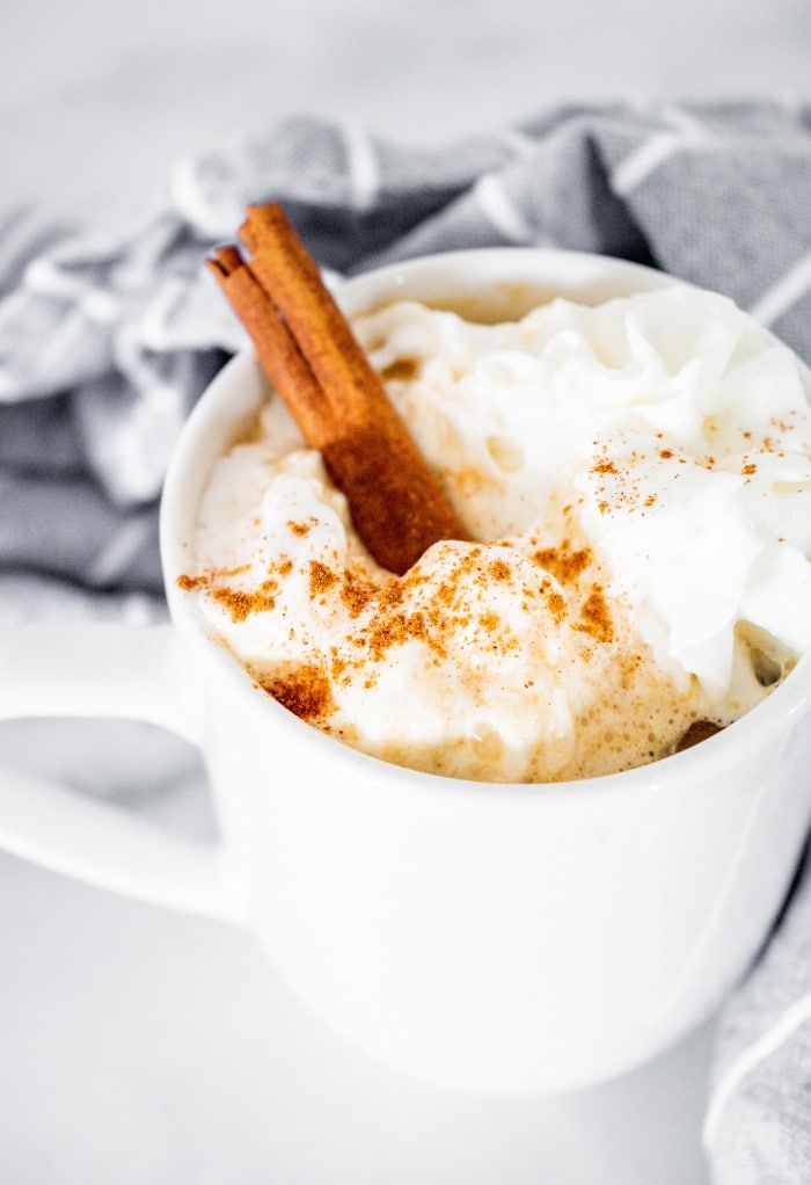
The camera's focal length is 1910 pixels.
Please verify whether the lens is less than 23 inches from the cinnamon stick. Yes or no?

yes

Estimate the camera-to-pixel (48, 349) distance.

12.2 inches

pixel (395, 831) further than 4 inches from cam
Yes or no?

yes

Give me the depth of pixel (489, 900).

8.0 inches

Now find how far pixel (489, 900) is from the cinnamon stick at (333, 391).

2.7 inches

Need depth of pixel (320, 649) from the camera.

8.2 inches

